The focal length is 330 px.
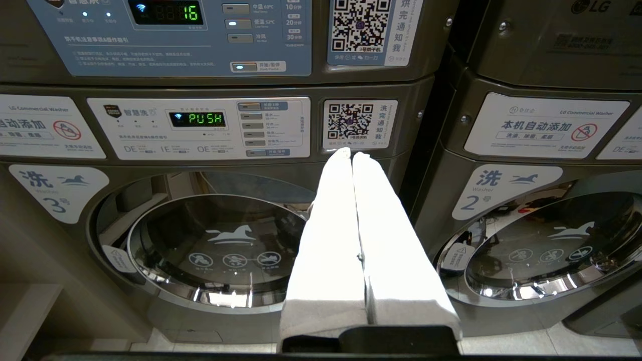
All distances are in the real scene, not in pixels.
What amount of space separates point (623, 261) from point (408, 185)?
1.978ft

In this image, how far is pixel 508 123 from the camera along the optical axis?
46.9cm

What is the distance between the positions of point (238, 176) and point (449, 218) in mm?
403

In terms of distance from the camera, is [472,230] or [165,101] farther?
[472,230]

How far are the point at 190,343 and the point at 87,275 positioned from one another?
0.45 metres

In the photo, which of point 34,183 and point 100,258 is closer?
point 34,183

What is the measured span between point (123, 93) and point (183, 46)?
4.22 inches

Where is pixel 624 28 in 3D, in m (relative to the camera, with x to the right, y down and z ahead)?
(0.337, -0.173, 0.367)

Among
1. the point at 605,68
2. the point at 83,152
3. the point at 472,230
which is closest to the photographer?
the point at 605,68

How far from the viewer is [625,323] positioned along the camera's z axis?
3.515ft

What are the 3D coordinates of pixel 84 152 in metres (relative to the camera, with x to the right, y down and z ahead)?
(-0.345, -0.044, 0.473)

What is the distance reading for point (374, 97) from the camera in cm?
43.6

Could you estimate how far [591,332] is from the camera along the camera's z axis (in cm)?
113.9

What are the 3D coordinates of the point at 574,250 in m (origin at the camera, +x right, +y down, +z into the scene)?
(0.585, 0.158, 0.760)

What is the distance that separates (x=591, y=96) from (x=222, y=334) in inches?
42.05

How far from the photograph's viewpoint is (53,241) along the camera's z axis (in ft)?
2.29

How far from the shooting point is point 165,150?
18.33 inches

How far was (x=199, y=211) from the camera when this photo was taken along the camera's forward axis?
0.63 meters

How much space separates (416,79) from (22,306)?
3.202 ft

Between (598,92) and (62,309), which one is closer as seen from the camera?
(598,92)

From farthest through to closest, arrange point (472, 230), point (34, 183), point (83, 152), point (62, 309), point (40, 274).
point (62, 309), point (40, 274), point (472, 230), point (34, 183), point (83, 152)

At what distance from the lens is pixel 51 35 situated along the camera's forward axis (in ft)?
1.14

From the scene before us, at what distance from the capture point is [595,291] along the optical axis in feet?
3.08
